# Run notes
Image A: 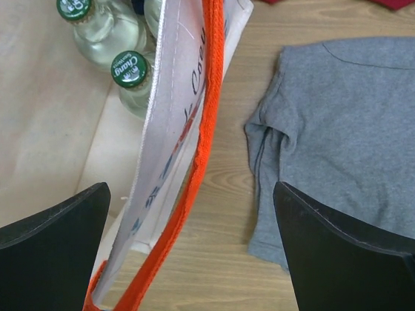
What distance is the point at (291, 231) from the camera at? approx. 12.4 cm
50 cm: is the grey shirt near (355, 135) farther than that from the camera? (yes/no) no
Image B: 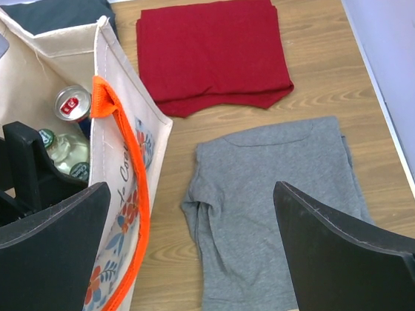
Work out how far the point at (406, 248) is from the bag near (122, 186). approx. 25.9 cm
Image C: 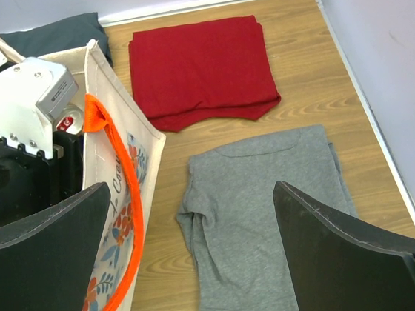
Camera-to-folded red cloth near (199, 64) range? approx. 56.6 cm
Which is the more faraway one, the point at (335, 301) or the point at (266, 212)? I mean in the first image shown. the point at (266, 212)
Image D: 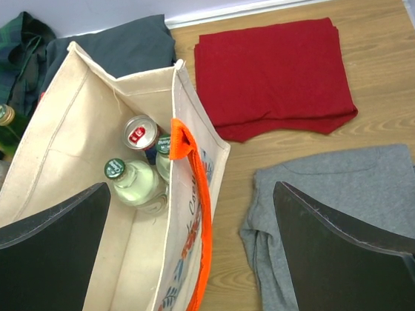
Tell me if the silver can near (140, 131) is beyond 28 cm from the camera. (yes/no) yes
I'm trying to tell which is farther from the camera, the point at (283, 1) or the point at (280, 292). the point at (283, 1)
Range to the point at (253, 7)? approx. 62.3 cm
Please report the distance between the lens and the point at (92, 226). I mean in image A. approx. 12.6 cm
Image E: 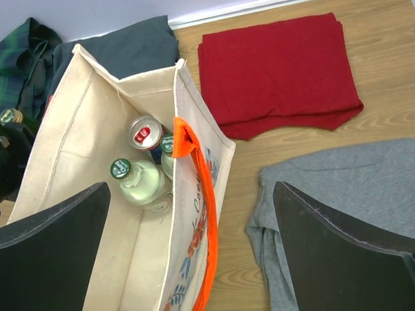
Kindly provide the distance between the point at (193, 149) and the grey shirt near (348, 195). approx. 28.3 cm
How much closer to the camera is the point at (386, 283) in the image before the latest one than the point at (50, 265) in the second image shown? 3.1 cm
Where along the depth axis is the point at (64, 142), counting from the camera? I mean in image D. approx. 32.3 cm
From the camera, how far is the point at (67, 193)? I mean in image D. approx. 33.7 cm
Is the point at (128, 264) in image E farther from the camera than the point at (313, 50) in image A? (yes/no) yes
